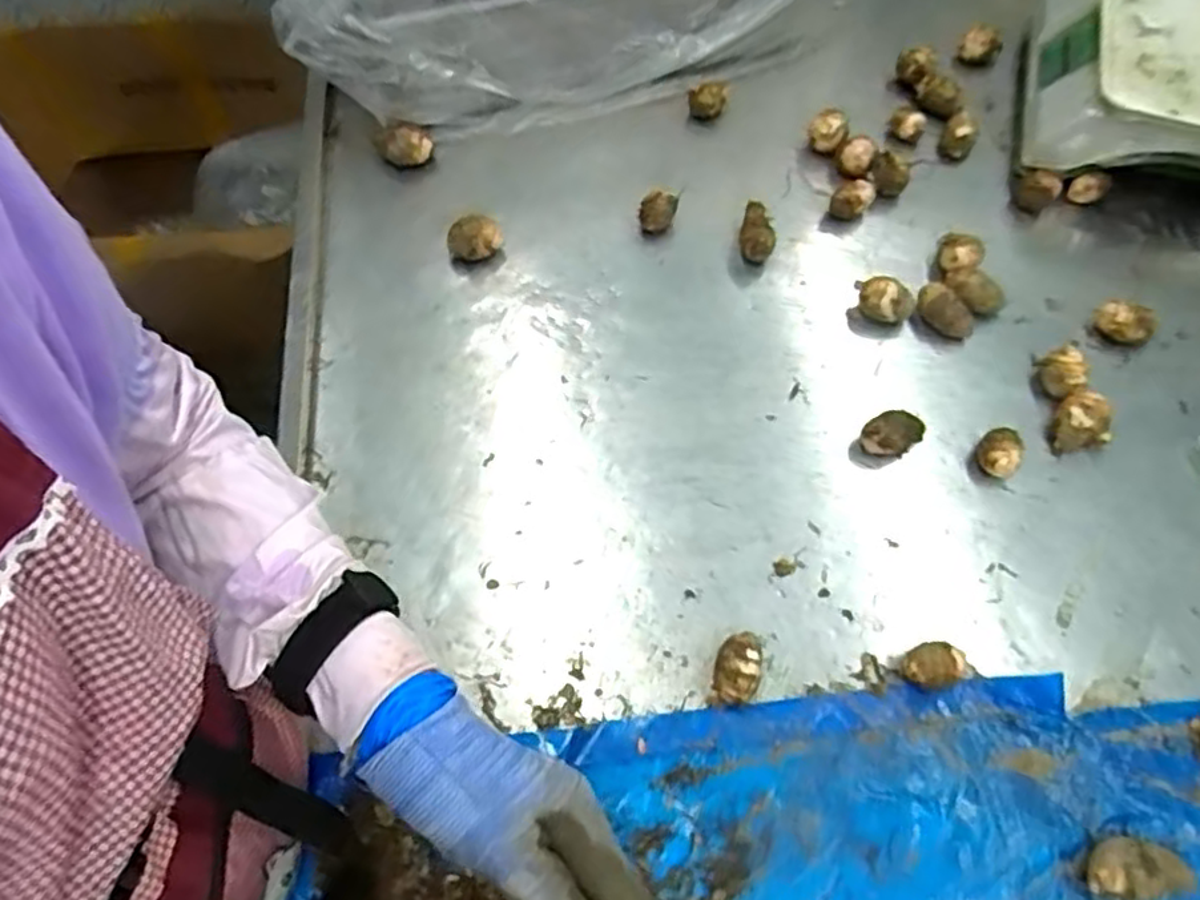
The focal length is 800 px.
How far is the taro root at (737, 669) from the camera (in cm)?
57.6
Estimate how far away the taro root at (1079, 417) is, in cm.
66.1
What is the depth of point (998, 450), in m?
0.637
